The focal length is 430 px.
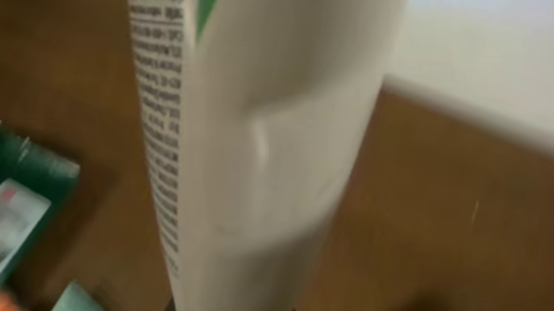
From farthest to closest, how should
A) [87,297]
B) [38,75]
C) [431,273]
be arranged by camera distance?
[38,75] → [431,273] → [87,297]

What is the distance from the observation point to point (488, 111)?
46.3 centimetres

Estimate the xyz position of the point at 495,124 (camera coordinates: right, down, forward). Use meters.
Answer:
(0.222, -0.032, 0.470)

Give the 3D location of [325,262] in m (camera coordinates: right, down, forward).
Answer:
(0.043, 0.101, 0.408)

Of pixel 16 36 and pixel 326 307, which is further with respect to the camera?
pixel 16 36

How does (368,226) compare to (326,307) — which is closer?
(326,307)

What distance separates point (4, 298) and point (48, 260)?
0.162 ft

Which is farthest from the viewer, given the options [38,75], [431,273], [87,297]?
[38,75]

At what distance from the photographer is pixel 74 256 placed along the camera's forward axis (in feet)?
1.268

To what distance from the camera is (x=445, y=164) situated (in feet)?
1.479

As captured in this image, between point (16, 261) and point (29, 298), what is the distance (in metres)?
0.043

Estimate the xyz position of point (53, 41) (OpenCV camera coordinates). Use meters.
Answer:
(-0.256, -0.131, 0.463)

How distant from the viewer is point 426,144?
456 mm

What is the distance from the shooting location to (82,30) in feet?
1.541

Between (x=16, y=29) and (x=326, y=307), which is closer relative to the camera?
(x=326, y=307)

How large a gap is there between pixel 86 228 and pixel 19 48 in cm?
23.1

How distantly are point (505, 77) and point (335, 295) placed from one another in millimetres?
249

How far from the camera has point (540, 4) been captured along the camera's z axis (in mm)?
331

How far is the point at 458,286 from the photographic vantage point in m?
0.410

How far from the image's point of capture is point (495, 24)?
362mm

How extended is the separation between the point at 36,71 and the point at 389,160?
392 mm

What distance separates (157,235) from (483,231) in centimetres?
31.0

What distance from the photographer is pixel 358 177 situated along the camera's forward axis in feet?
1.438
